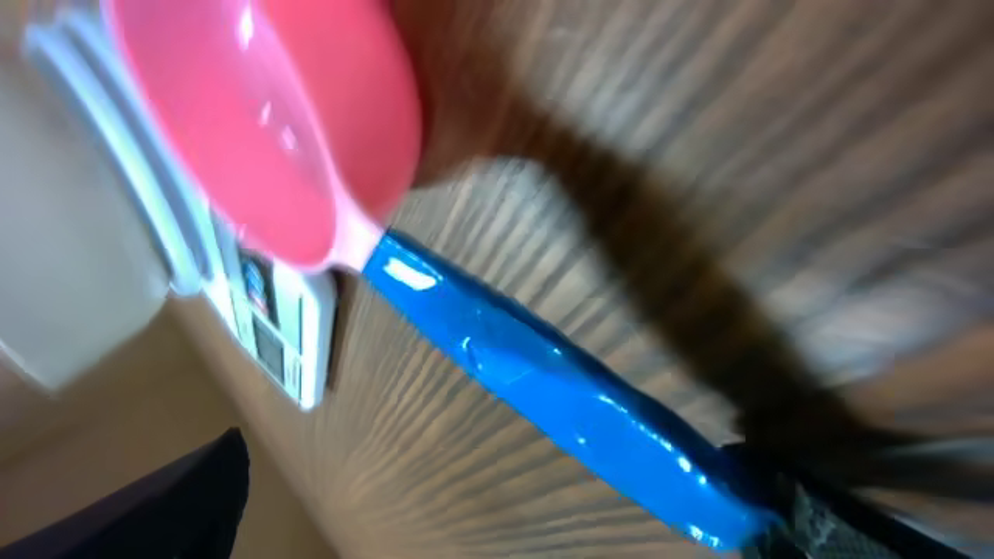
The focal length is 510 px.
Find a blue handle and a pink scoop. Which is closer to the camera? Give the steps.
Blue handle: at (623, 434), depth ≈ 8.2 cm
Pink scoop: at (295, 142), depth ≈ 12.2 cm
Depths: 8.2 < 12.2
Closer: blue handle
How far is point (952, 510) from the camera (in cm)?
7.2
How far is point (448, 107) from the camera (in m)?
0.108
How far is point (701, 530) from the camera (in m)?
0.083
